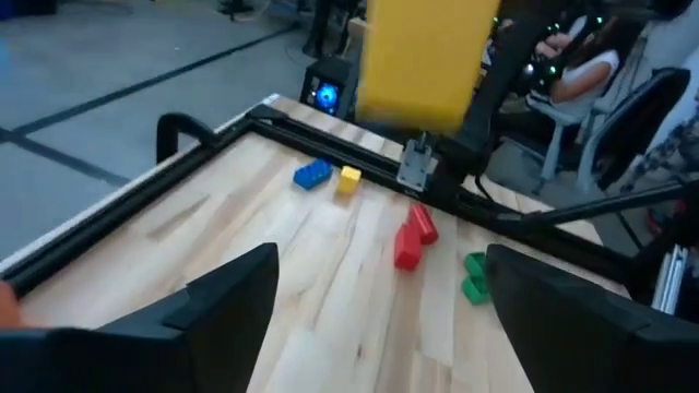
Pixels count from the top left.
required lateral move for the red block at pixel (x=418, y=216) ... right
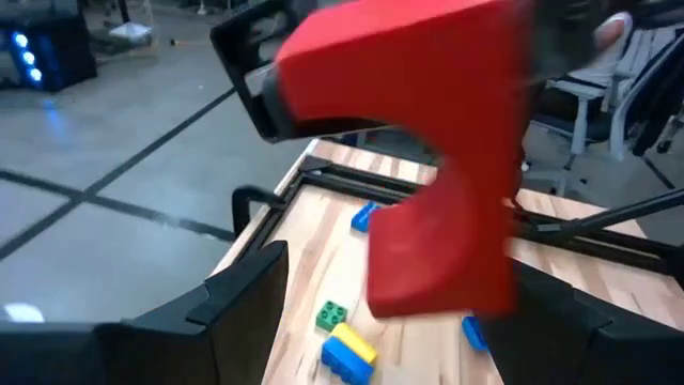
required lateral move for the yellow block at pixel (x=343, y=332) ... left
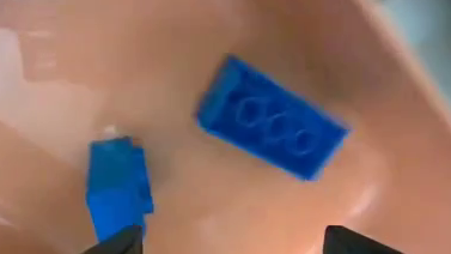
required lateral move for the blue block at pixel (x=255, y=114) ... right
